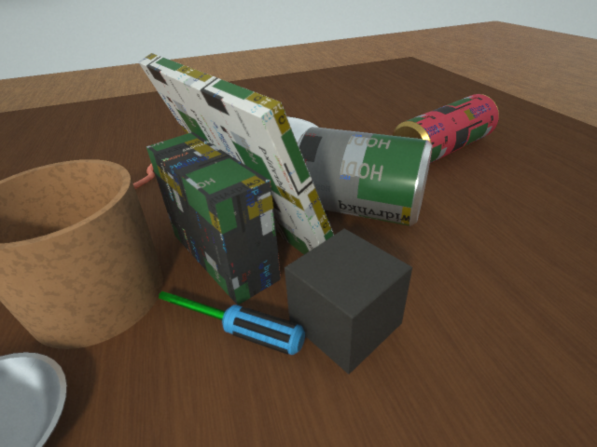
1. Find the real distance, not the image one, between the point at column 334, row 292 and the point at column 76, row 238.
0.142 meters
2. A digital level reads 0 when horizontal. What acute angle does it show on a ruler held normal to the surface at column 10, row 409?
90°
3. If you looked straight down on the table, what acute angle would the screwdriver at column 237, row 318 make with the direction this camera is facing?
65°
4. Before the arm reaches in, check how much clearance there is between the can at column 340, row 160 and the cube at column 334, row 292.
0.062 meters
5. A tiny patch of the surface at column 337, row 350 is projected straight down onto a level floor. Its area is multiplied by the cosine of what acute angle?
90°
